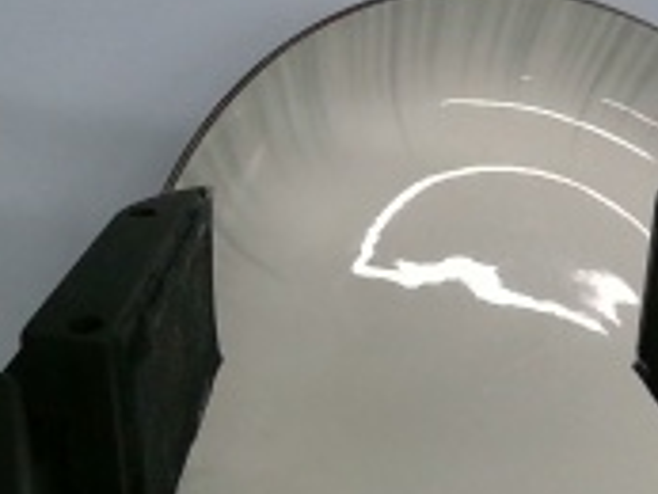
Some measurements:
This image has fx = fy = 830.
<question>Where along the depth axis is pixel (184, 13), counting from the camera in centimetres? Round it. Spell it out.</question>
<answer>Nineteen centimetres</answer>
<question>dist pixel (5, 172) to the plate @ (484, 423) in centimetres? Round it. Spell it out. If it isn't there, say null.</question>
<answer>Eleven centimetres</answer>
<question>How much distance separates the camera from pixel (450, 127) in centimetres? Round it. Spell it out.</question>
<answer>Nineteen centimetres</answer>
